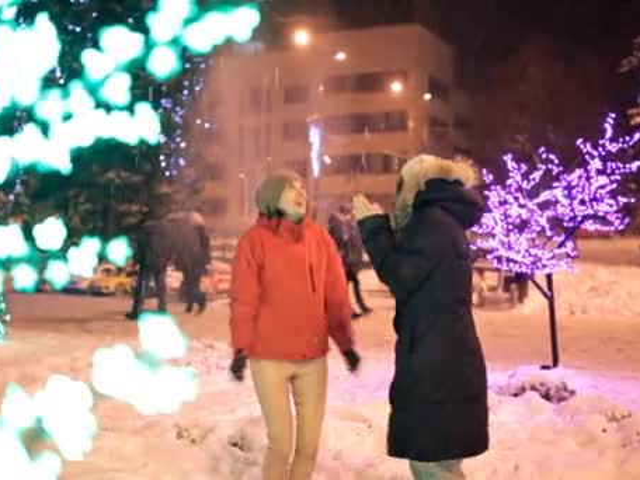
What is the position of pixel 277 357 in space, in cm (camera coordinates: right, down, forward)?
(-22, 61, 433)

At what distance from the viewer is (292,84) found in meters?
61.3

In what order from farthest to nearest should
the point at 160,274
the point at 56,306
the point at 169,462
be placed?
the point at 56,306 > the point at 160,274 > the point at 169,462

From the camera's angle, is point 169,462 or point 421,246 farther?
point 169,462

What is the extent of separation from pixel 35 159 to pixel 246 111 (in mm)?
31118

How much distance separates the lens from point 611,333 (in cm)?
1316

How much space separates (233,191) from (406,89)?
47.0 feet

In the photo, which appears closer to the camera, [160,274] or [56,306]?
[160,274]

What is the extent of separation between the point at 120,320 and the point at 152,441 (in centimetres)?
846

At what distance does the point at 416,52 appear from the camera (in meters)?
59.4

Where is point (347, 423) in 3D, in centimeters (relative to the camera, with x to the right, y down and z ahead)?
(21, 140, 640)

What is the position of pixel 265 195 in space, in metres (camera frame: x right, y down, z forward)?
(-0.29, -0.24, 4.47)

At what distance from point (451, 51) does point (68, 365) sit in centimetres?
6106

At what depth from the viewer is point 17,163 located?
44.8 feet

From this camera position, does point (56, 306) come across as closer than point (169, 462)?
No

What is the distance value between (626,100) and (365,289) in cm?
1638

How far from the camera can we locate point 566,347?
1162 centimetres

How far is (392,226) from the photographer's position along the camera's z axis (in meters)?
3.95

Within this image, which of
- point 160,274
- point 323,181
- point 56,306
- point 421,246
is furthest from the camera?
point 323,181

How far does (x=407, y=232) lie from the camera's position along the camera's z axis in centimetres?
378

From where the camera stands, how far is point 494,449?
19.4 feet

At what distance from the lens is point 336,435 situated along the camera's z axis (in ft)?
20.0

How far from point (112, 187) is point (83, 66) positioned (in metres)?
3.25
